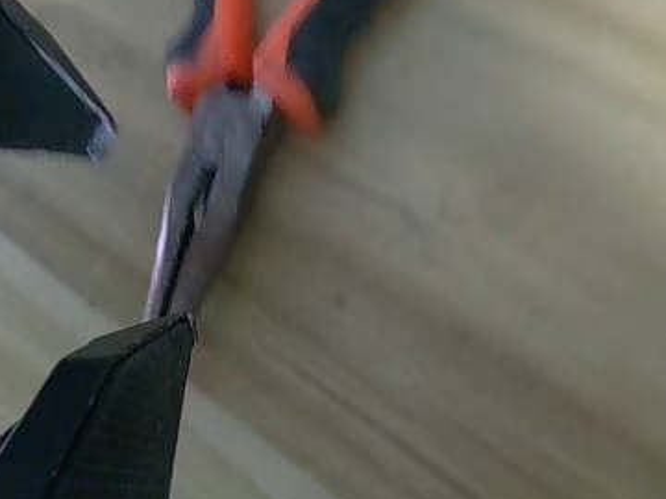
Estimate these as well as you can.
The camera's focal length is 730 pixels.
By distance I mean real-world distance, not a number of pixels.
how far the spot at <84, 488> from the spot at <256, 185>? Approx. 0.096 metres.
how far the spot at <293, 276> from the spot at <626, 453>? Approx. 0.072 metres.
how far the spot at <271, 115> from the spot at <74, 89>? Approx. 0.051 metres.
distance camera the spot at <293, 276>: Approx. 0.151 metres.
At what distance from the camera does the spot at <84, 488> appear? Approx. 0.068 metres.
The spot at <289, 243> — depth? Approx. 0.153 metres.
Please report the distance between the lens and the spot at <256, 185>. Approx. 0.157 metres.
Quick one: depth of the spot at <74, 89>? Approx. 0.107 metres.
